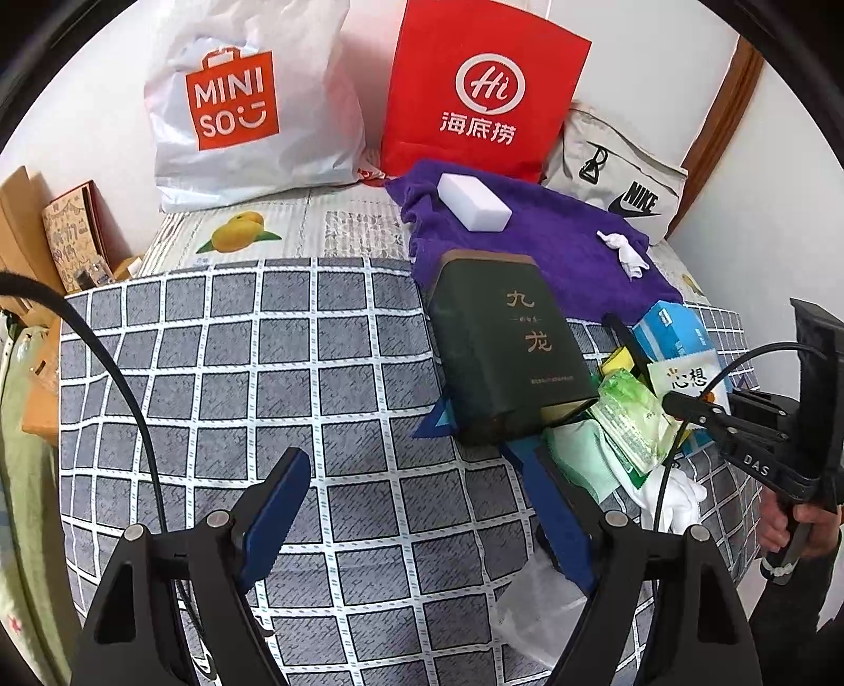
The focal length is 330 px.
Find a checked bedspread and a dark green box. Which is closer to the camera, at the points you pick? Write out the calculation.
Checked bedspread: pixel (264, 380), depth ≈ 20.0 cm
Dark green box: pixel (507, 343), depth ≈ 17.7 cm
Depths: 17.7 < 20.0
Answer: dark green box
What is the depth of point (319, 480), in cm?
17.6
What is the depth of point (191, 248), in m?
0.250
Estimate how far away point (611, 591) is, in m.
0.046
